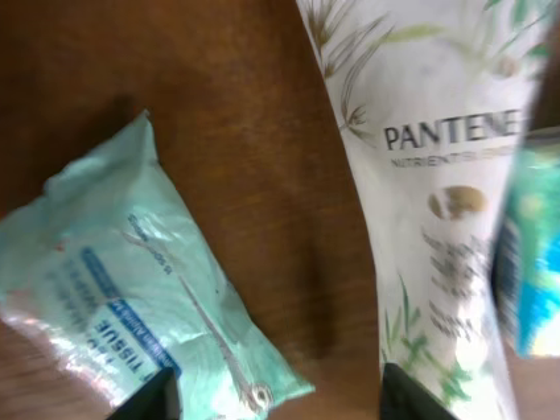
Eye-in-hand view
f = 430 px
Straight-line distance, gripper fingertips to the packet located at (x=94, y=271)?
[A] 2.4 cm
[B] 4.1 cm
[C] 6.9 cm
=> C
